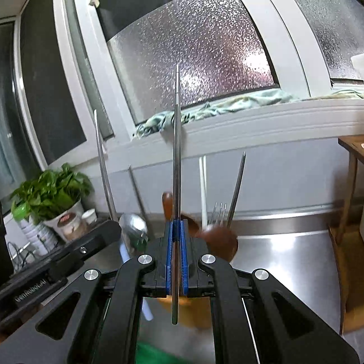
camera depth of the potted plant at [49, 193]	17.1 in.
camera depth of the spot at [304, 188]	10.5 in.
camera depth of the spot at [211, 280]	2.6 in.
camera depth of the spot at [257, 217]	12.6 in.
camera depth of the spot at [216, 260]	3.0 in.
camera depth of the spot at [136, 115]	15.1 in.
